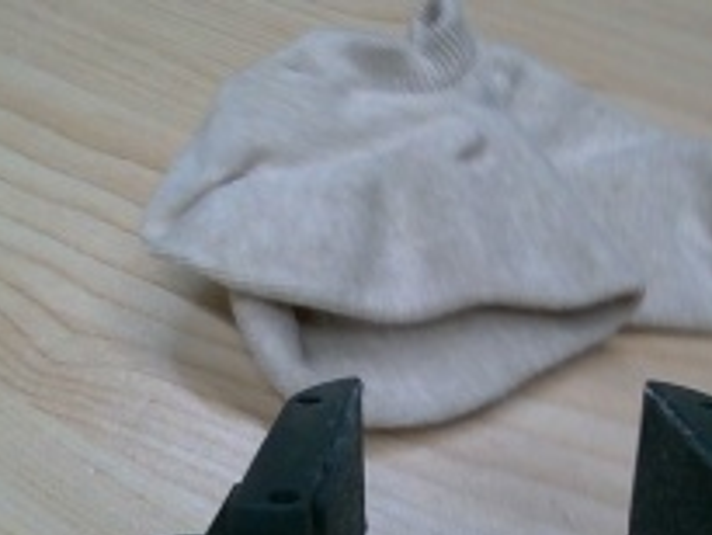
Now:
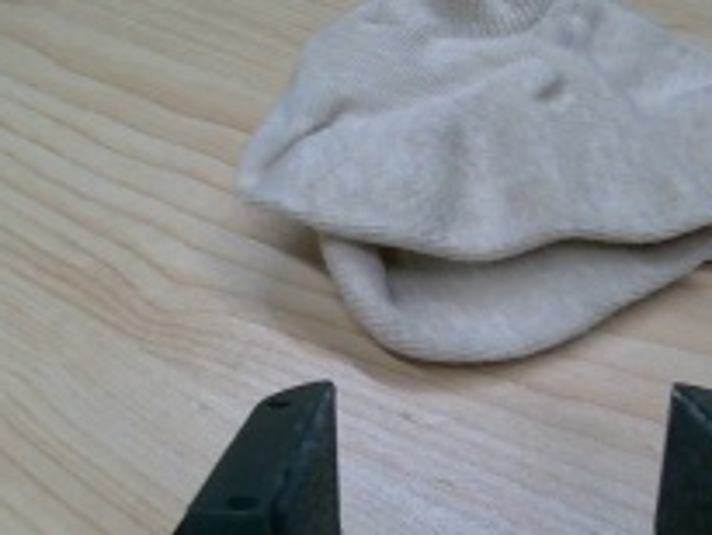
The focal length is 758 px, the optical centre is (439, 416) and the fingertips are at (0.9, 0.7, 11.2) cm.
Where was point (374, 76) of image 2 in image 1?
[291, 126]
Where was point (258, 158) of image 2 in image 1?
[167, 206]
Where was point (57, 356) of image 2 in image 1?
out of view
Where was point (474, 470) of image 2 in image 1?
out of view
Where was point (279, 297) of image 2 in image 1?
[186, 351]
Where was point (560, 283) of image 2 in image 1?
[479, 347]
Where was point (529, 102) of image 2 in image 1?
[450, 162]
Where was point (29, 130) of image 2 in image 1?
out of view
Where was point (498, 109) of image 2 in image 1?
[419, 167]
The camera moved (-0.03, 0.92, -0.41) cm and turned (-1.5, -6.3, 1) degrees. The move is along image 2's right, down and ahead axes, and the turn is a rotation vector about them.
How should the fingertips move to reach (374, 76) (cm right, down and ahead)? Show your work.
Same point in image 1: (291, 126)
Lens distortion: small
Corrected for the turn = (291, 126) rotated by (1.5, 6.3, -1) degrees = (370, 110)
Shift in y = 110 − 76 = 34 px
Pixels from centre = 110 − 416 = -306 px
Depth = (focal length × move down − pixels from centre × move ahead) / shift = (758 × 0.92 − (-306) × (-0.41)) / 34 = (697.36 − 125.46) / 34 = 571.9 / 34 = 16.8 cm
Right of the camera = (x − centre x) × depth / focal length = (374 − 439) × 16.8 / 758 = -1.4 cm
Down from the camera = (y − centre y) × depth / focal length = (76 − 416) × 16.8 / 758 = -7.5 cm
From the fingertips = (right, down, depth) − fingertips = (-1.4, -7.5, 16.8) − (0.9, 0.7, 11.2) = (-2.3, -8.2, 5.6) cm
Between the fingers? no
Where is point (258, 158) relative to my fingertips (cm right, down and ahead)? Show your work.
Same point in image 1: (167, 206)
Lens distortion: small
Corrected for the turn = (167, 206) rotated by (1.5, 6.3, -1) degrees = (253, 196)
Shift in y = 196 − 158 = 38 px
Pixels from centre = 196 − 416 = -220 px
Depth = (focal length × move down − pixels from centre × move ahead) / shift = (758 × 0.92 − (-220) × (-0.41)) / 38 = (697.36 − 90.2) / 38 = 607.16 / 38 = 16.0 cm
Right of the camera = (x − centre x) × depth / focal length = (258 − 439) × 16.0 / 758 = -3.8 cm
Down from the camera = (y − centre y) × depth / focal length = (158 − 416) × 16.0 / 758 = -5.4 cm
From the fingertips = (right, down, depth) − fingertips = (-3.8, -5.4, 16.0) − (0.9, 0.7, 11.2) = (-4.7, -6.1, 4.8) cm
Between the fingers? no
